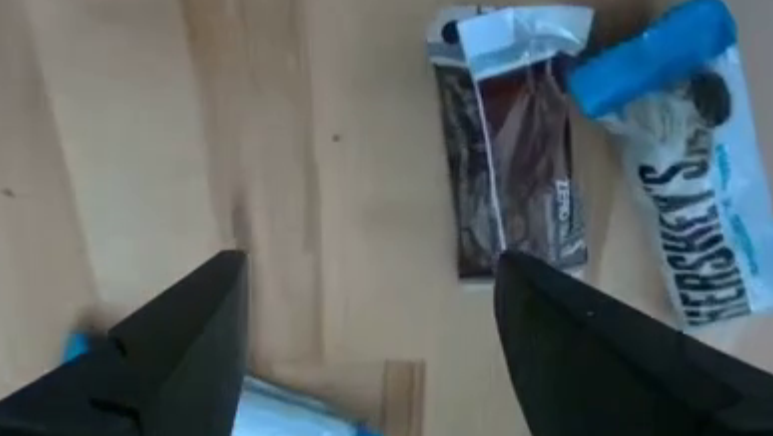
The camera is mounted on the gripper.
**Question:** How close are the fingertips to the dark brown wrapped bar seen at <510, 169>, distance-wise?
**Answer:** 42 mm away.

